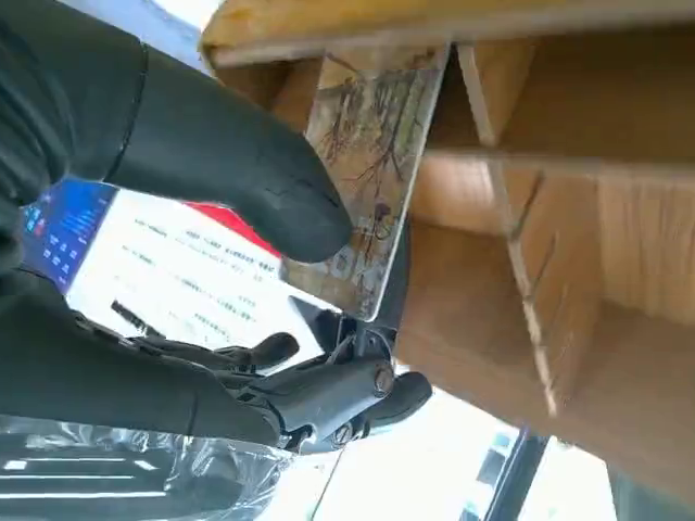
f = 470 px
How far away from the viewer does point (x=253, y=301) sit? 3.54 m
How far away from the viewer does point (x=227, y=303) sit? 3.68 m
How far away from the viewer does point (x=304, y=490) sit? 3.88 m
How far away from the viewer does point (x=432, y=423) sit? 3.69 m
